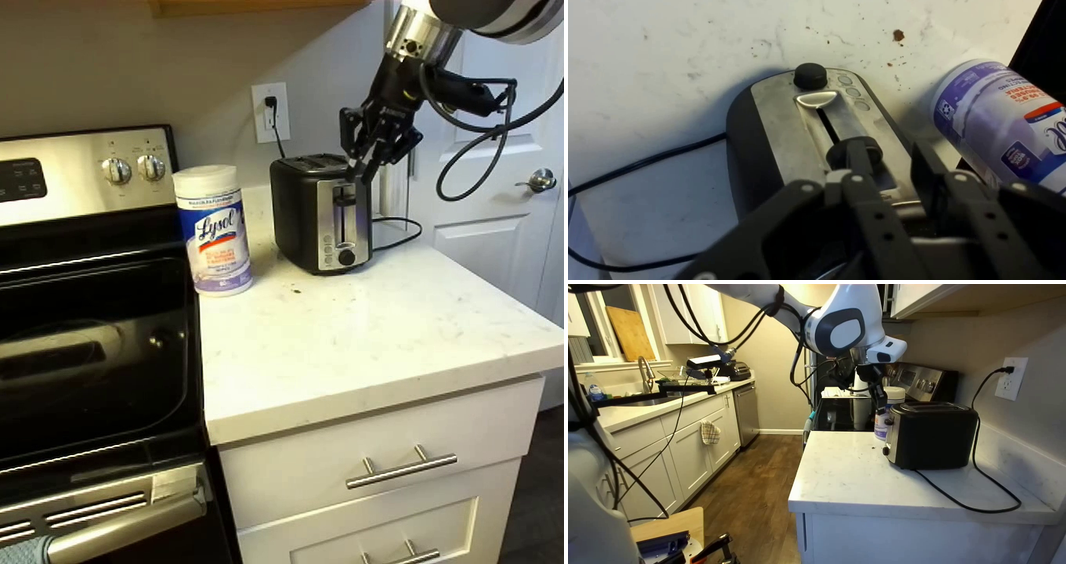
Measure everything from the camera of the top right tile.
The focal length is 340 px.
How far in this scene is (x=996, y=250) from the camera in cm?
8.1

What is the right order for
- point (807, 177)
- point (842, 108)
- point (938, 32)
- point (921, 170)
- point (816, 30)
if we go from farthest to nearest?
point (938, 32), point (816, 30), point (842, 108), point (807, 177), point (921, 170)

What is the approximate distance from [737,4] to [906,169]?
0.186 meters

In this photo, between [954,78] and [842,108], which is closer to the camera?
[842,108]

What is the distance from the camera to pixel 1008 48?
1.319 ft

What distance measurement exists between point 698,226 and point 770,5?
0.279 meters

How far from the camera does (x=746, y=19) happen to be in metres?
0.288

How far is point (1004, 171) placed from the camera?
0.318 metres

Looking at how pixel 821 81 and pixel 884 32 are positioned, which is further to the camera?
pixel 884 32

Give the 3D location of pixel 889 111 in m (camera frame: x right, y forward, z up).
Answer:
(0.087, 0.406, 0.034)

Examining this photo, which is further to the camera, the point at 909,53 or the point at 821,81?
the point at 909,53

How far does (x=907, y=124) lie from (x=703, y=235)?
11.55 inches

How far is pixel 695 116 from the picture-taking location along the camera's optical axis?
1.084 ft

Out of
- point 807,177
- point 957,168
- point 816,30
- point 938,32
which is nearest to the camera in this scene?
point 807,177

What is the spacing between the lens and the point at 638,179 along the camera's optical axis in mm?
357

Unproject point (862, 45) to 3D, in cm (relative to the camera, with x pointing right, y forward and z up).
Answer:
(4.5, 33.7, 9.4)

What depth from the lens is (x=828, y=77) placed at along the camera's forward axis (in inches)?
12.07

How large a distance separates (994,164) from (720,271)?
31.3 centimetres

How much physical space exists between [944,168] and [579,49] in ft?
0.903

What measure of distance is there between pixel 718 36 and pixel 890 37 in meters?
0.165

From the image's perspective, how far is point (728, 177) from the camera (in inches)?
15.47

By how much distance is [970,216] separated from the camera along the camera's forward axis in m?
0.097

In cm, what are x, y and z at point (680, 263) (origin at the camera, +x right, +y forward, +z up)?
(-17.9, 45.9, -16.2)
